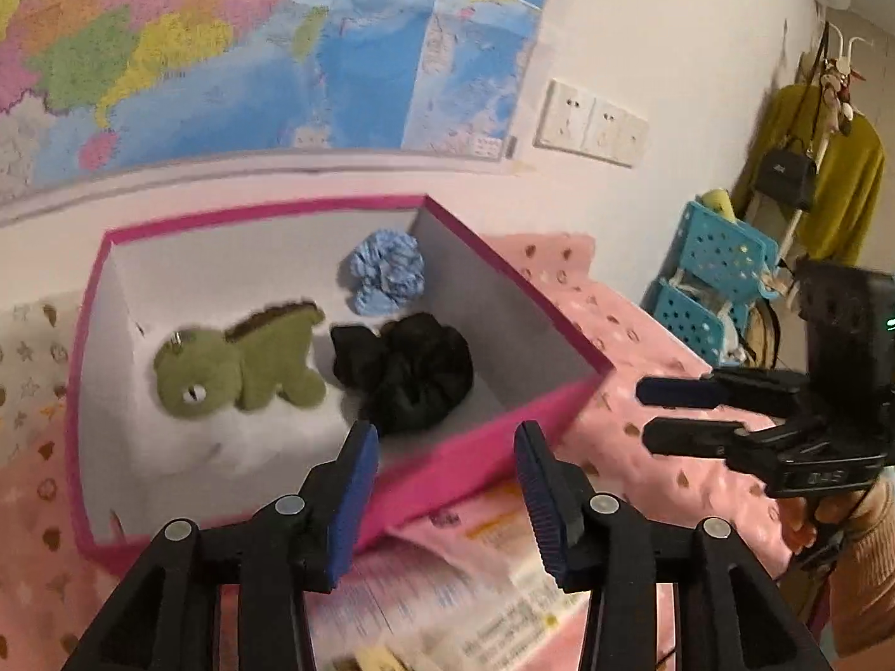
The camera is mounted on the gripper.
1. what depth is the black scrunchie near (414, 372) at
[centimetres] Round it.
28 centimetres
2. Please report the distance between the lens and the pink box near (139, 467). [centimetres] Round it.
19 centimetres
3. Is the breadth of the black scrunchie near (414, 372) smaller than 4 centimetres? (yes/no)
no
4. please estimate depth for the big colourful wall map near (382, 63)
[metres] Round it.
0.27 metres
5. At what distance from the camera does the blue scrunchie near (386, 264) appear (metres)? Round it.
0.34 metres
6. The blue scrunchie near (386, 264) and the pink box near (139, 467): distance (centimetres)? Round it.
26 centimetres
